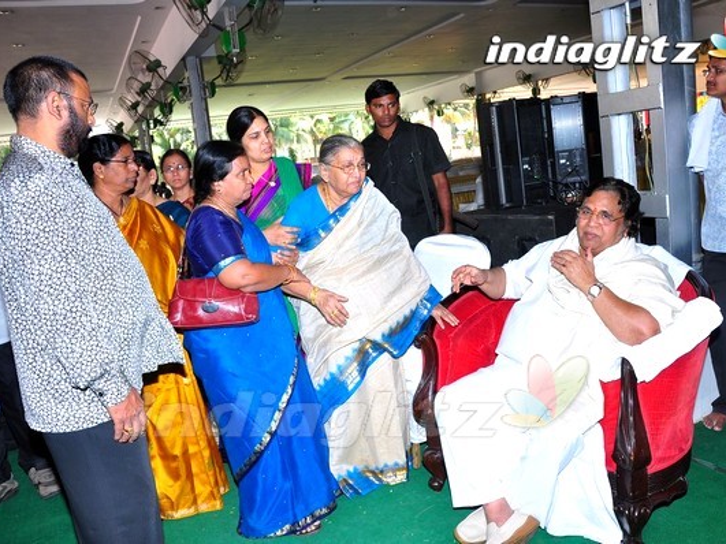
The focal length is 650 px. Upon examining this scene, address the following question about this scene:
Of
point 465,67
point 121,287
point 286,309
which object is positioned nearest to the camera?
point 121,287

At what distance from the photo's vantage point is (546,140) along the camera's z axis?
4688 mm

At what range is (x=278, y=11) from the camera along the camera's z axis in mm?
5792

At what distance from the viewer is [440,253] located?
298 cm

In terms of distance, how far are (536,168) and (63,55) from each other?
7.14 metres

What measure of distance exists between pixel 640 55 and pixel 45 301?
256 centimetres

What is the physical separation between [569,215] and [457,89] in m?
14.4

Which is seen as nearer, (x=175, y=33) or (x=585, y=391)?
(x=585, y=391)

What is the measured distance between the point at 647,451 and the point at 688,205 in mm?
1444

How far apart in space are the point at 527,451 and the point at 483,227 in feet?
6.81

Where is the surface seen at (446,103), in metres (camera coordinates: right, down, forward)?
(2.29, -4.63, 17.90)

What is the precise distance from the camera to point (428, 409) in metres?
2.53

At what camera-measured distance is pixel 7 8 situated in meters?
6.51

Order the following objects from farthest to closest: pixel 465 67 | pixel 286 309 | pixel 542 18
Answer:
pixel 465 67 → pixel 542 18 → pixel 286 309

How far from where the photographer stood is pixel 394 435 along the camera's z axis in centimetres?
275

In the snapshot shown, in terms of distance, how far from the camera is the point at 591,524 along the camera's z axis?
7.10 feet

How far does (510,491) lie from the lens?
7.10ft

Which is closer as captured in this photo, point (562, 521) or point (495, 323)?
point (562, 521)

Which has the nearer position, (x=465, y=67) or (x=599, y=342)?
(x=599, y=342)

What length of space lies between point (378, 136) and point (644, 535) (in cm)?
261

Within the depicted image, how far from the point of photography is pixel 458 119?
18299 millimetres

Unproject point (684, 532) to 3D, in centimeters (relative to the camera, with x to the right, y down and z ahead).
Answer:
(110, 89, 221)

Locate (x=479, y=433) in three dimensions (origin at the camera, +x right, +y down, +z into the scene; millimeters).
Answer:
(399, 556, 2237)
